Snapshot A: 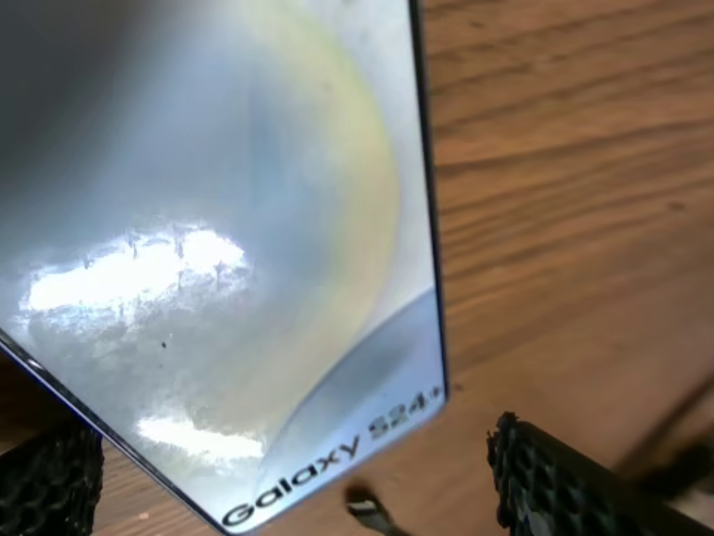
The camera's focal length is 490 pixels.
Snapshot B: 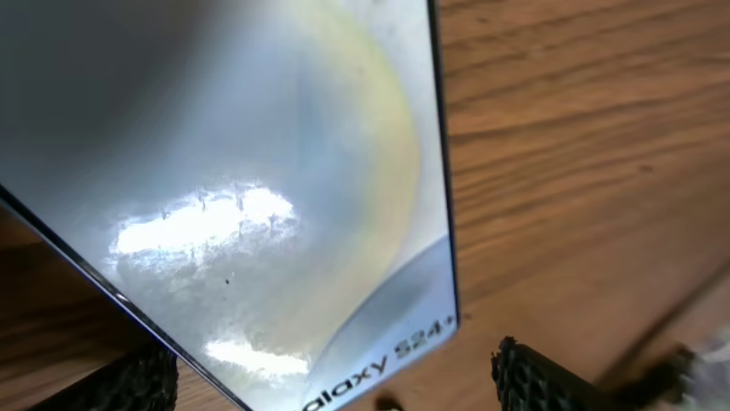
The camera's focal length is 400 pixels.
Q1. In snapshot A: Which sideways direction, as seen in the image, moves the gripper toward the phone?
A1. Left.

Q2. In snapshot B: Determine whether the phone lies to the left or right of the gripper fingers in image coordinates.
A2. Left.

